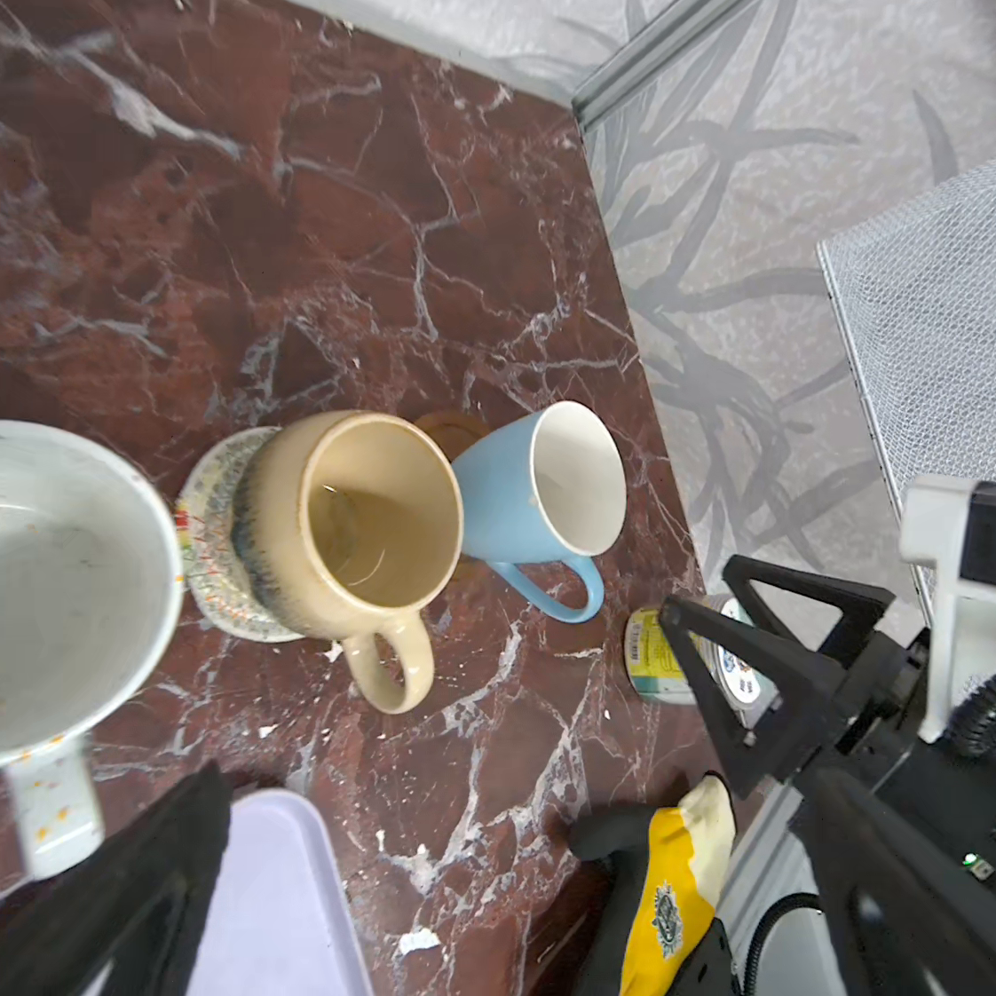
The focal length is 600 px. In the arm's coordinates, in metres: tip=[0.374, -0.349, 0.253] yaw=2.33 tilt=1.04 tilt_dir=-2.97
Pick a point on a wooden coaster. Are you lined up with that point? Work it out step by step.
Wooden coaster: at (455, 431)
Where the gripper would land if it went straight down: (119, 732)
Error right in the picture ≈ 0.169 m
Error up in the picture ≈ 0.175 m
Picture right, in the arm's axes = (cos(yaw), sin(yaw)) = (cos(2.33), sin(2.33)) = (-0.688, 0.725)
Picture up, in the arm's axes = (-sin(yaw), cos(yaw)) = (-0.725, -0.688)
Move = error right * picture right + error up * picture up = 0.169 * (-0.688, 0.725) + 0.175 * (-0.725, -0.688) = (-0.243, 0.002) m
New position = tip + move = (0.374, -0.349) + (-0.243, 0.002) = (0.131, -0.347) m
Distance to move = sqrt((-0.243)^2 + 0.002^2) = 0.243 m
Lined up (within 0.02 m)? 0.243 >= 0.02, so no
